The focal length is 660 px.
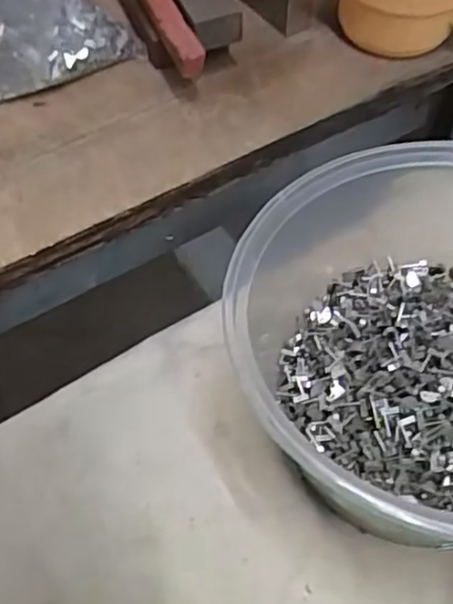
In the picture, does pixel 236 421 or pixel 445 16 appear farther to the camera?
pixel 445 16

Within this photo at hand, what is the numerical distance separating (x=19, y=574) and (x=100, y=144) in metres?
0.191

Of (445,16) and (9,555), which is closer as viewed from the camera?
(9,555)

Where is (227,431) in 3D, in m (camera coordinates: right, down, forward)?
(0.000, 0.049, 0.250)

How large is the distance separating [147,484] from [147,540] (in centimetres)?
2.1

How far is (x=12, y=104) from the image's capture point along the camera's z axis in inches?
12.87

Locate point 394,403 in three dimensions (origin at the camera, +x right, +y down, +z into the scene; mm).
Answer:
(57, 35, 225)

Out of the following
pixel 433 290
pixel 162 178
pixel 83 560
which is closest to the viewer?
pixel 83 560

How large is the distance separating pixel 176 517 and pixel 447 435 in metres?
0.097

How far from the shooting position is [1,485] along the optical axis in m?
0.244

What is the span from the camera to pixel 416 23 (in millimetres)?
326

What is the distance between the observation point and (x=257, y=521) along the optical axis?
23.0cm

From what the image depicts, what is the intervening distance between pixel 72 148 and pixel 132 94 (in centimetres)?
4.6

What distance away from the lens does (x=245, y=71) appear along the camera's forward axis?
13.43 inches

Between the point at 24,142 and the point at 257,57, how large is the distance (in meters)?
0.126

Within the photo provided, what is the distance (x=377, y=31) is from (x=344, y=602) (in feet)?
0.842

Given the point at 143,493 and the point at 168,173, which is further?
the point at 168,173

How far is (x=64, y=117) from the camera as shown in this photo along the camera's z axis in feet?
1.061

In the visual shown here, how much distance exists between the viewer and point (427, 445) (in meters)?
0.218

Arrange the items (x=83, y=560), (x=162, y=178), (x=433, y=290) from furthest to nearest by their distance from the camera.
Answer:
1. (x=162, y=178)
2. (x=433, y=290)
3. (x=83, y=560)

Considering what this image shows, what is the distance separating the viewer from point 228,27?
315 millimetres

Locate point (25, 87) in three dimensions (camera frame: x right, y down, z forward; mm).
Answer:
(-97, -103, 327)

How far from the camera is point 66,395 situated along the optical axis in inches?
10.75
